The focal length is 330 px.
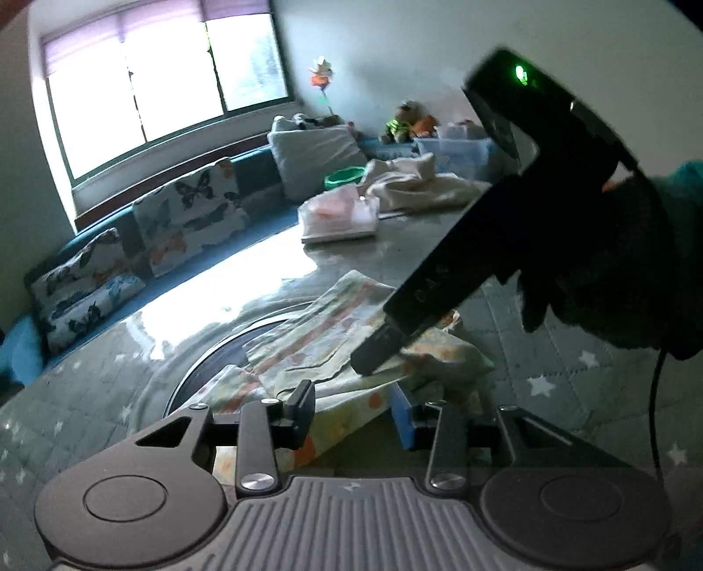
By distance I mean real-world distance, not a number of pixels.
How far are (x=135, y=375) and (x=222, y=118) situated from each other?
264.7 centimetres

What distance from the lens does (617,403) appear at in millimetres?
189

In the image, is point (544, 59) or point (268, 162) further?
point (268, 162)

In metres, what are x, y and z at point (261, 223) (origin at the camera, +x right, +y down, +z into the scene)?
(-0.503, -0.461, 1.682)

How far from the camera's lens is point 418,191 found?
57.2 centimetres

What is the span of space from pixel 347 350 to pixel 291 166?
176.9cm

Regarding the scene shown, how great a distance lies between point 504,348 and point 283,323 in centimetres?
22.9

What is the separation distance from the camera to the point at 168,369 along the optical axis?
0.32 metres

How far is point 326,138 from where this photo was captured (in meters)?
1.88

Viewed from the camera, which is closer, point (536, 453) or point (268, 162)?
point (536, 453)

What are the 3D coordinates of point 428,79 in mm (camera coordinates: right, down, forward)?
(446, -1392, 1589)

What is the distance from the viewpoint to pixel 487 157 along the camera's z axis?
4.586 ft

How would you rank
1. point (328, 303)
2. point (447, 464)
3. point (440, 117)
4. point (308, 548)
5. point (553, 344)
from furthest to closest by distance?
1. point (440, 117)
2. point (328, 303)
3. point (553, 344)
4. point (447, 464)
5. point (308, 548)

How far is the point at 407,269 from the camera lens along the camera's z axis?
15.61 inches

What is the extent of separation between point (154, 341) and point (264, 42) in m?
3.05

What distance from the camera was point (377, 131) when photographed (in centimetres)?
211.4

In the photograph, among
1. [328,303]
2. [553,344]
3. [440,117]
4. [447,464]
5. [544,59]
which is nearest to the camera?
[447,464]

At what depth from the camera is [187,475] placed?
2.39 inches

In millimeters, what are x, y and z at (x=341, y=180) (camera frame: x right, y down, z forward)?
(-74, -735, 1776)

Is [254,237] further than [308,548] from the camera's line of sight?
Yes

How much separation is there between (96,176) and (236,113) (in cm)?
126.6

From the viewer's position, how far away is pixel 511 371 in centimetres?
24.3

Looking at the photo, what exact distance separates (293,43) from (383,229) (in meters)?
2.77
